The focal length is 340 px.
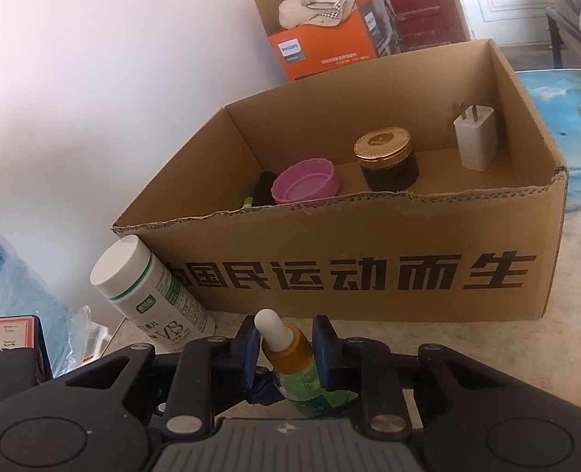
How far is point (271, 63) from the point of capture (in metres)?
1.404

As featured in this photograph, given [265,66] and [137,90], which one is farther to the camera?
[265,66]

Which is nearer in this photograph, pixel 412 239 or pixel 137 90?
pixel 412 239

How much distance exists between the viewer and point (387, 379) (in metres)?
0.072

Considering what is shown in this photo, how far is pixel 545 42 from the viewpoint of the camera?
1.269 m

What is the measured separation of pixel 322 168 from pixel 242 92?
3.432 ft

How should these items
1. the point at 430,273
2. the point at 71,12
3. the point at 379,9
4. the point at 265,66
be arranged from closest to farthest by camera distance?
the point at 430,273, the point at 71,12, the point at 379,9, the point at 265,66

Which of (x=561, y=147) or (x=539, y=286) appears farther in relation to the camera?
(x=561, y=147)

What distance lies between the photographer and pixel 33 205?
65.6 cm

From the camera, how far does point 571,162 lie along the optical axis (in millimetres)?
237

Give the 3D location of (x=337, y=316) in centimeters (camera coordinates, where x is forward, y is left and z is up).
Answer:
(23.7, -3.3, -5.6)

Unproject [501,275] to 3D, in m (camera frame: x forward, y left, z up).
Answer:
(0.152, -0.106, -0.020)

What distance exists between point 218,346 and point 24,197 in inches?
32.02

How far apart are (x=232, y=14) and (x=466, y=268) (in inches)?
56.16

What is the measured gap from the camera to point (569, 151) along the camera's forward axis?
9.67 inches

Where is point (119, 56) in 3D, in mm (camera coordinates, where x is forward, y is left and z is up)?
(824, 491, 522)

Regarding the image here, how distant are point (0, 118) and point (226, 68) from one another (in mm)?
836

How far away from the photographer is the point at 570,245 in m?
0.189

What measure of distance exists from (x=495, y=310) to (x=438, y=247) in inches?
2.62

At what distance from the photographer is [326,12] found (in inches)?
42.03

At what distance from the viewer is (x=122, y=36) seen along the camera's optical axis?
820mm

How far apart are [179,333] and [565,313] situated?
0.897ft

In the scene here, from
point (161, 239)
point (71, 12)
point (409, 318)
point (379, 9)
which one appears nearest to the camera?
point (409, 318)
